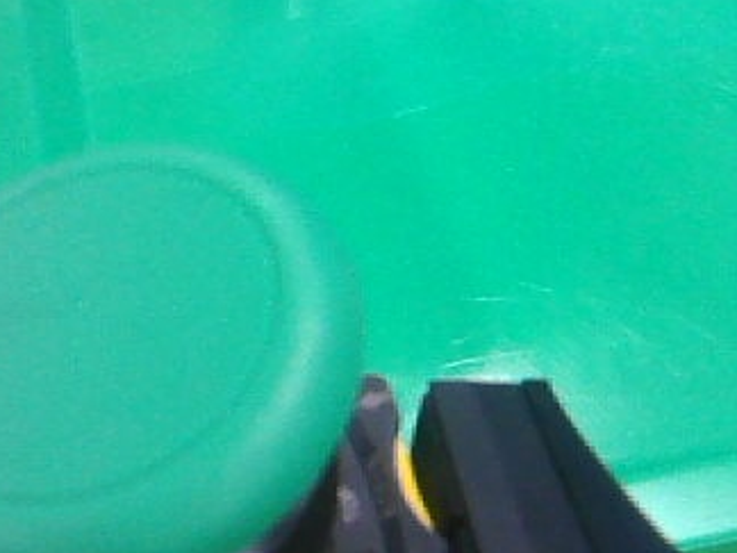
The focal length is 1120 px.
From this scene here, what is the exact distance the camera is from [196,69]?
11.00 inches

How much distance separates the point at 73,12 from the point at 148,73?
0.101 feet

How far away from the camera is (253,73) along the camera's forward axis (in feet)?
0.92

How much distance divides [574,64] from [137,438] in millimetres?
239

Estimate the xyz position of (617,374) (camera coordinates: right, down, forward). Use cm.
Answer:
(5.1, 2.0, 24.4)

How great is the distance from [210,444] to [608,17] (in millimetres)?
256

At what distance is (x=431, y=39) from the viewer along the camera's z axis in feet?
0.96

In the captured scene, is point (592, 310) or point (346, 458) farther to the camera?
point (592, 310)

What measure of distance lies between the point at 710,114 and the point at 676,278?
0.05 m

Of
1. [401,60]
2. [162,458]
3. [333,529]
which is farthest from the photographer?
[401,60]

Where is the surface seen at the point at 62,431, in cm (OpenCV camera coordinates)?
(-2.0, 1.0, 7.3)

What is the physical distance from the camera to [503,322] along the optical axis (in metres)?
0.25

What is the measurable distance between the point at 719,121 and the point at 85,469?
243mm

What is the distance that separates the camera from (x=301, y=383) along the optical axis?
2.97 inches

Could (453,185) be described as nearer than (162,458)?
No

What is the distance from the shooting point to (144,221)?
84mm

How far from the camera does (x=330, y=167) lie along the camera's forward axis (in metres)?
0.27

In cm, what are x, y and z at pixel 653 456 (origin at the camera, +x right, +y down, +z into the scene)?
(5.6, 3.5, 23.4)

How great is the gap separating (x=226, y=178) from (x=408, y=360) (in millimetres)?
157

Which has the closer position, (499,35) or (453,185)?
(453,185)

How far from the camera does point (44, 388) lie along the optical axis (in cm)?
7.5

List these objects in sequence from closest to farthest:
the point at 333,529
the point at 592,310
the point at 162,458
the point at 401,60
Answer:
1. the point at 162,458
2. the point at 333,529
3. the point at 592,310
4. the point at 401,60

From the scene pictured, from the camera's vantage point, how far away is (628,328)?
0.819ft
